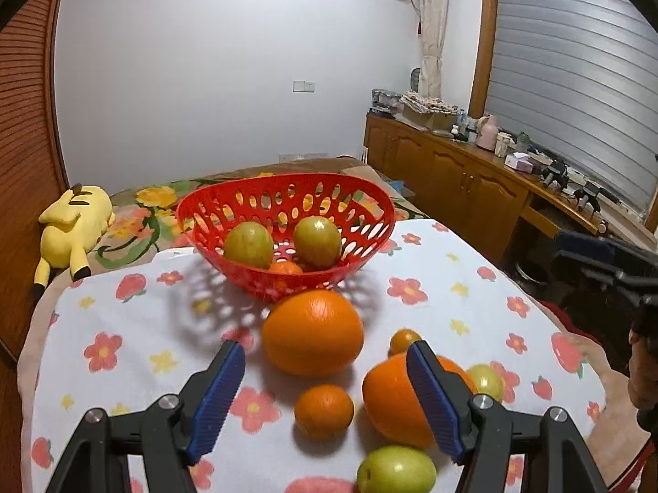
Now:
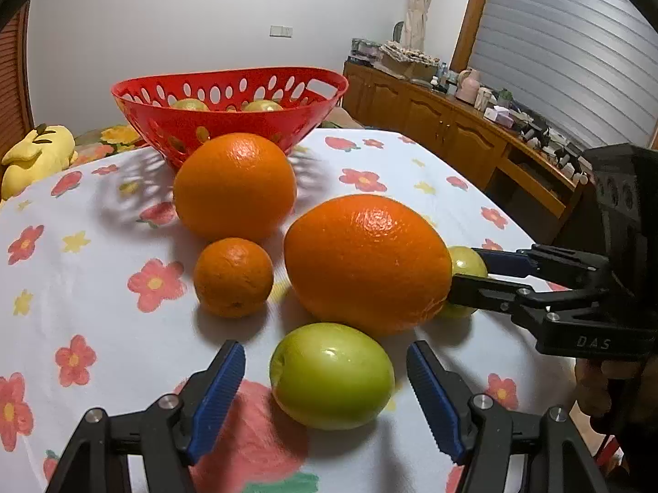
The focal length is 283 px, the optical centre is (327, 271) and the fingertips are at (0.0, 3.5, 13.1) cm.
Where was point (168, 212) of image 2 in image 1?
[247, 337]
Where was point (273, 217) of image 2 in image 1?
[346, 360]
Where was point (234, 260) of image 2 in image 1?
[329, 407]
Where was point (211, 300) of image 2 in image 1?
[313, 433]
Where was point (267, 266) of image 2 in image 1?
[350, 406]
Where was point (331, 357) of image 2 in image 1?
[400, 472]
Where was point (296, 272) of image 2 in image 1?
[372, 408]
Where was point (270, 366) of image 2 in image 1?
[359, 475]
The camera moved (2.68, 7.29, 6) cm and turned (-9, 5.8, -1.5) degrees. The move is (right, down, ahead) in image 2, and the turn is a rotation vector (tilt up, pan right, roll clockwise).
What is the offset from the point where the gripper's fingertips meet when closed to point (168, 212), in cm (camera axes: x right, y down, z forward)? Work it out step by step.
In image 1: (247, 337)
Lens distortion: too large to triangulate
Depth by eye: about 21.1 cm
Right of the camera: about -13.6 cm
Down from the camera: about -5.0 cm
Offset = (right, down, depth) - fingertips = (-13.6, -5.0, 21.1) - (0.0, 3.5, 13.1) = (-13.6, -8.5, 8.0) cm
Between the fingers? no
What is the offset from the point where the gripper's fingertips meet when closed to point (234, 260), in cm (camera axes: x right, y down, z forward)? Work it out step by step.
In image 1: (329, 407)
Lens distortion: too large to triangulate
Depth by eye: about 13.7 cm
Right of the camera: about -4.7 cm
Down from the camera: about -0.5 cm
Offset = (right, down, depth) - fingertips = (-4.7, -0.5, 13.7) - (0.0, 3.5, 13.1) = (-4.7, -4.0, 0.6) cm
Between the fingers? no
